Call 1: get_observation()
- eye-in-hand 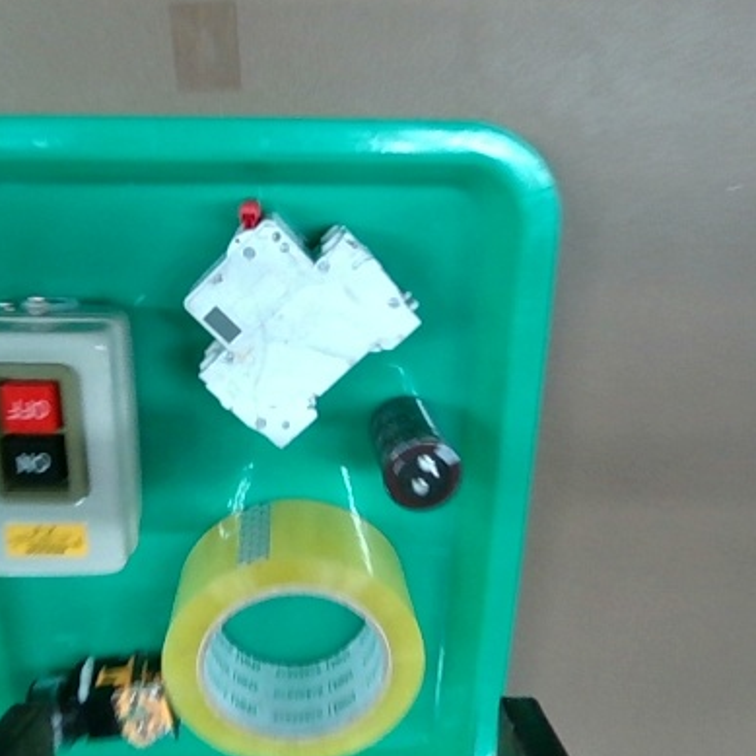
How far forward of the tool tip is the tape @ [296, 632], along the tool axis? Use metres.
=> approx. 0.203 metres
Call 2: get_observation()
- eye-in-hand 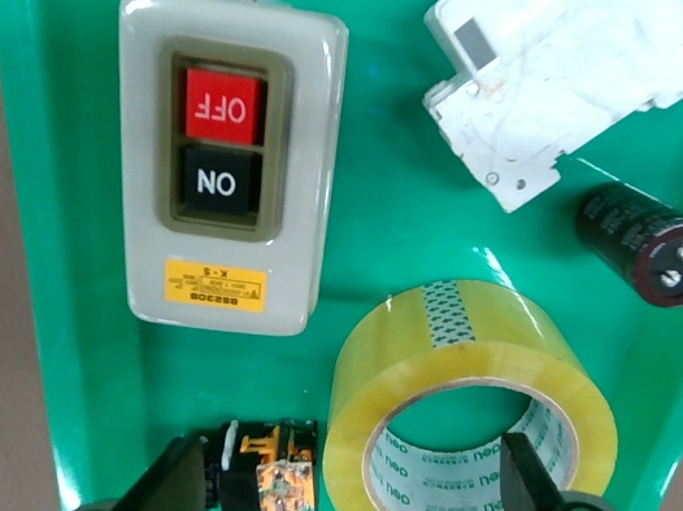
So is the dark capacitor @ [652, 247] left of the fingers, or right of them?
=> right
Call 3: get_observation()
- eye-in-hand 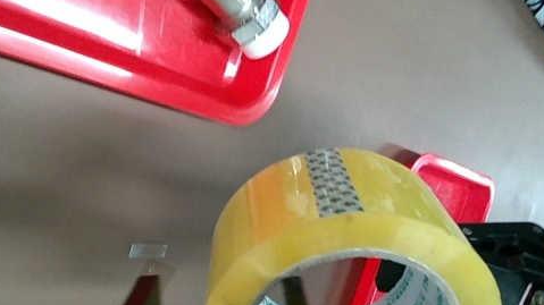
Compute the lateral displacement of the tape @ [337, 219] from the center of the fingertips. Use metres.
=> right: 0.040 metres
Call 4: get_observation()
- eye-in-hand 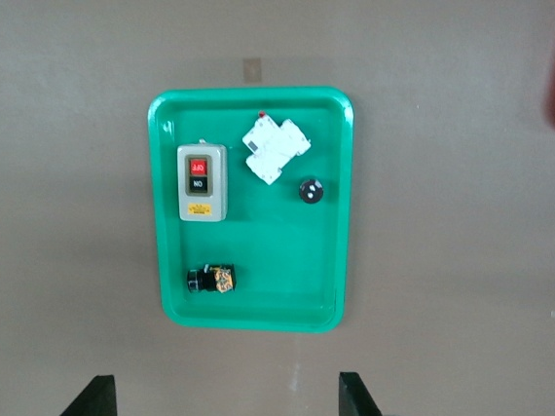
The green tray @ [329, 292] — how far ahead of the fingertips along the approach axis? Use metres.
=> approx. 0.375 metres
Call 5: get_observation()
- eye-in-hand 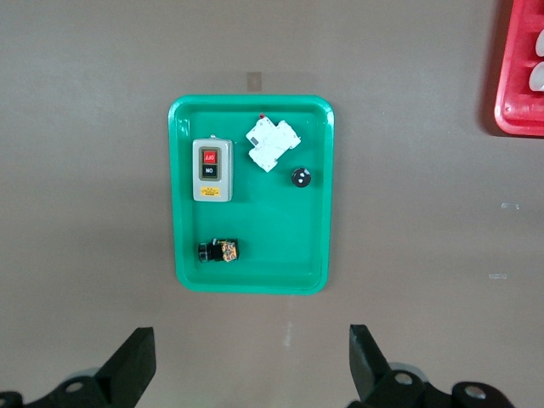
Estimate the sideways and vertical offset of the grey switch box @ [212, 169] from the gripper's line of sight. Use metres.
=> left: 0.086 metres, up: 0.090 metres
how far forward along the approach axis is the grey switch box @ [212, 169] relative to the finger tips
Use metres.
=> approx. 0.356 metres
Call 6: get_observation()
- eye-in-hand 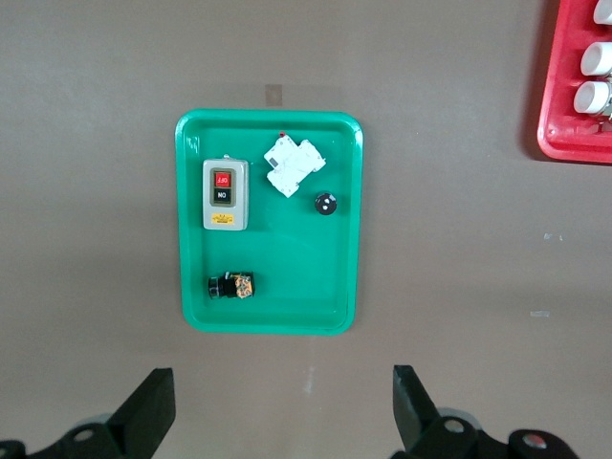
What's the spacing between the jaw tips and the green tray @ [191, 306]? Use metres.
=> approx. 0.439 metres
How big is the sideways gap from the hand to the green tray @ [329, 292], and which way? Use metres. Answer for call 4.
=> right: 0.119 metres
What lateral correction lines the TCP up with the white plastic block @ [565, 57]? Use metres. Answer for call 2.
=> right: 0.063 metres
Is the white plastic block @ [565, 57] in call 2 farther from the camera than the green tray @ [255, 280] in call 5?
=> no
